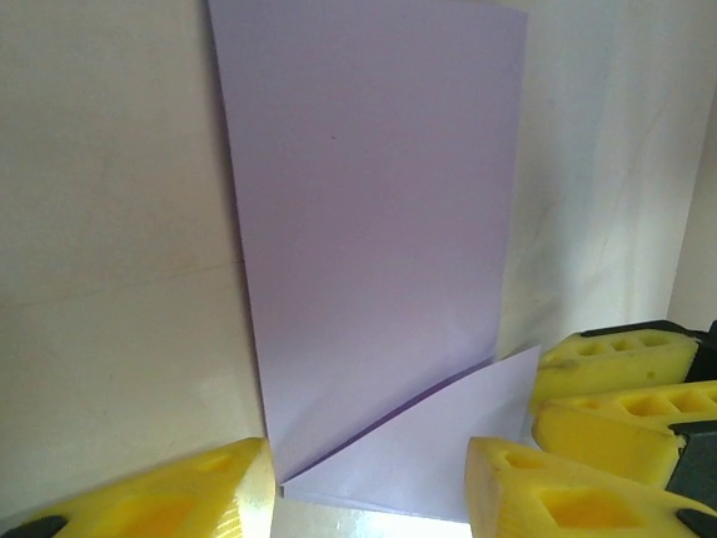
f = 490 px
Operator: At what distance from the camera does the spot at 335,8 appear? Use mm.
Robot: Looks like 97 millimeters.
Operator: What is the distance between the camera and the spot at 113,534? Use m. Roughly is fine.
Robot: 0.06 meters, roughly.
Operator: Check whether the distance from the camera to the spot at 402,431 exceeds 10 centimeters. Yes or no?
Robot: yes
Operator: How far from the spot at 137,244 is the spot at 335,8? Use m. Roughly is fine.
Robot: 0.06 meters
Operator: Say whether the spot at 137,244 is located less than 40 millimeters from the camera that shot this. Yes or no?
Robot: no
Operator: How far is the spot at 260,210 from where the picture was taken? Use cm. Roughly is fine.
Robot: 9 centimeters from the camera.
